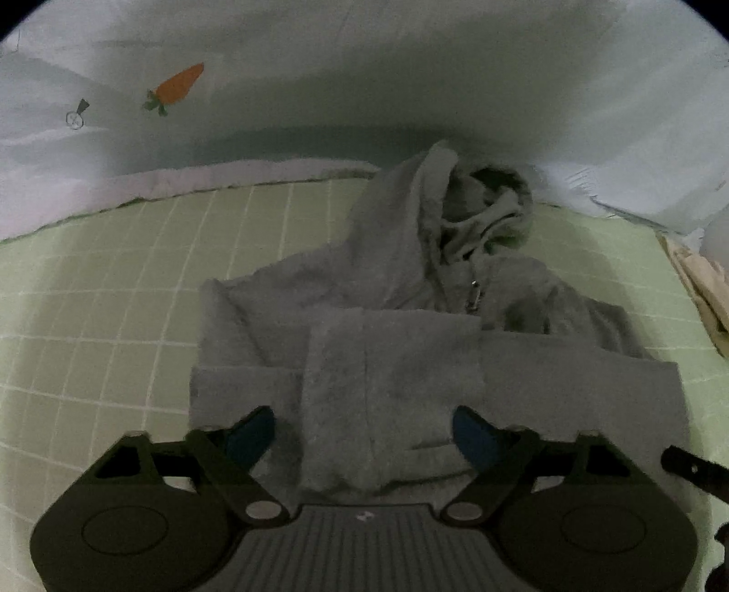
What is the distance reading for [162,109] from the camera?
24.6 cm

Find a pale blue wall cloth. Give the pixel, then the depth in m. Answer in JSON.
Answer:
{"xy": [365, 68], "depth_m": 0.269}

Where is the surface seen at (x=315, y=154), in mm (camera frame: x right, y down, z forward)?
(-56, -185, 346)

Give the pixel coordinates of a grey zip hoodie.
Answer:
(410, 328)

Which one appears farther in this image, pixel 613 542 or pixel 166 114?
pixel 166 114

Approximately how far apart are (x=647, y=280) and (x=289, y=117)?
494mm

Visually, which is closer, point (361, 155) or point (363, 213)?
point (363, 213)

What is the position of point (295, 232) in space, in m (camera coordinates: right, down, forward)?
(-0.058, -0.072, 0.271)

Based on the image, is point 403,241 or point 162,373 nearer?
point 162,373

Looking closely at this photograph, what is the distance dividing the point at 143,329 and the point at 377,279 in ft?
0.556

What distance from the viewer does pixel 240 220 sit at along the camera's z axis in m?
0.274

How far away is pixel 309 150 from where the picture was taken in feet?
1.118

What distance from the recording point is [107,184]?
28.0cm

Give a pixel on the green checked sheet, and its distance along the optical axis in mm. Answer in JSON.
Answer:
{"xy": [100, 319], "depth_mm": 196}

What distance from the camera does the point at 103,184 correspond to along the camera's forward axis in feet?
0.913

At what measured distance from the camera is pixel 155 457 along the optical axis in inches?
2.96

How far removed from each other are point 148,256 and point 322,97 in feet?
0.748

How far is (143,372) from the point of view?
7.13 inches

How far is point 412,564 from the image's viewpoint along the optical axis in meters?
0.043

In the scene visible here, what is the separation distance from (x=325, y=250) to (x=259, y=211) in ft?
0.298
